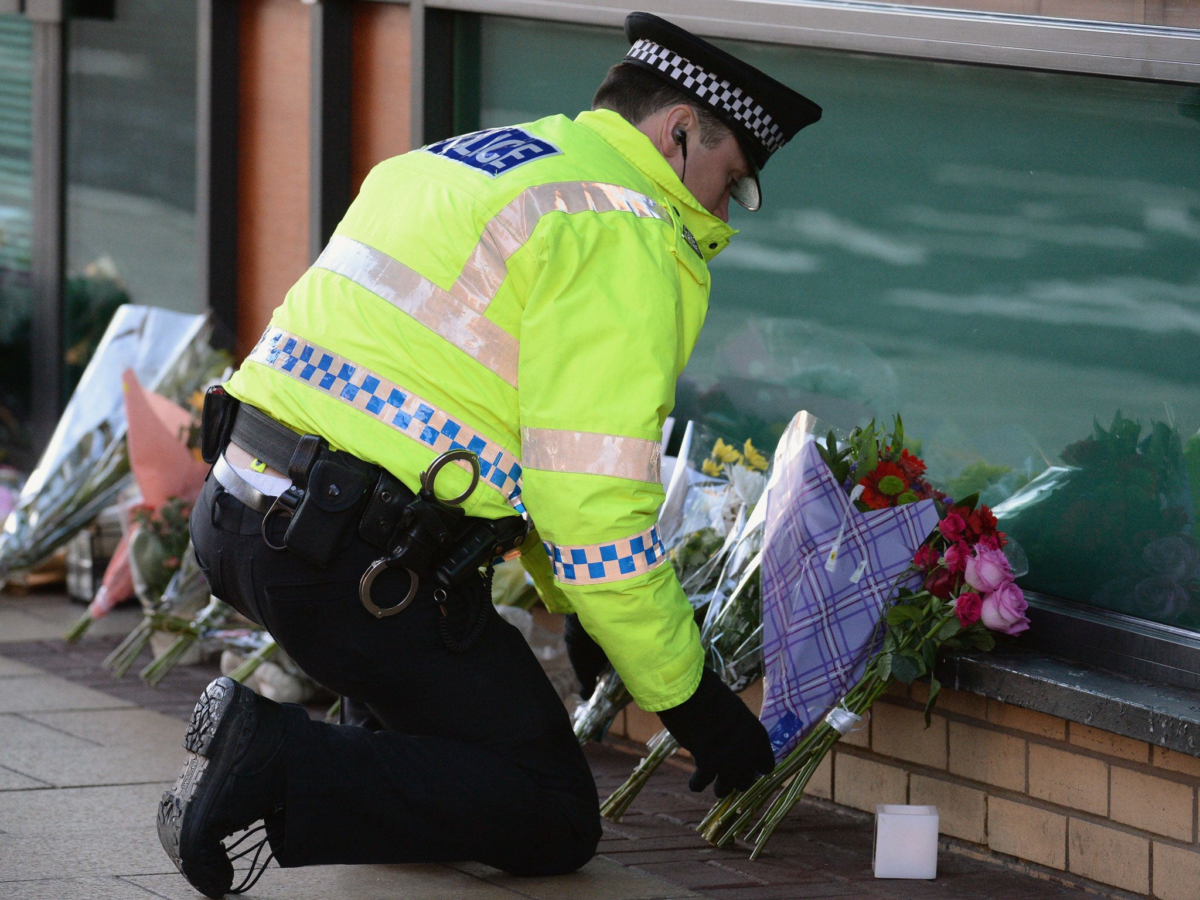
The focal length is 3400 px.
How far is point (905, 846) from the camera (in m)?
7.367
